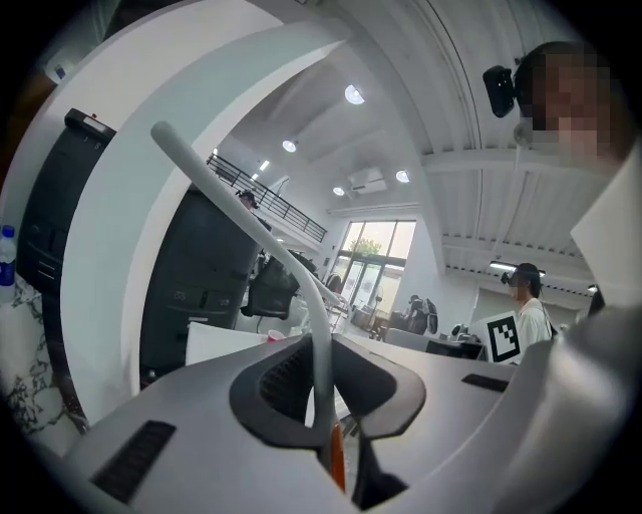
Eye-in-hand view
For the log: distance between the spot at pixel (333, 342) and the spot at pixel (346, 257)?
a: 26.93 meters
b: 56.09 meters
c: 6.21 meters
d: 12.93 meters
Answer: c
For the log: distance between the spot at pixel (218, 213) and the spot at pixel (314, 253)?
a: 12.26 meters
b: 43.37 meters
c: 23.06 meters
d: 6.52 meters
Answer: d
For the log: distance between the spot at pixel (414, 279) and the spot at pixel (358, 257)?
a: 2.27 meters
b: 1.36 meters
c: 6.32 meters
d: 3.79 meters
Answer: a
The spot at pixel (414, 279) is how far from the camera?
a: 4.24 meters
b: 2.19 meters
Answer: a
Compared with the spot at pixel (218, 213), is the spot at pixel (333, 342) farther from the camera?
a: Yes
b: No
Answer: b
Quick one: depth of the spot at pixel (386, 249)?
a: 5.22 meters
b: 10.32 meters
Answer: a
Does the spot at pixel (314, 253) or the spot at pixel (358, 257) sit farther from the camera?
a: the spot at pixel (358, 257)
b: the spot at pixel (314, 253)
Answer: b
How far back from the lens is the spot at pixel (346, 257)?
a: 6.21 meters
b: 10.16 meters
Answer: a
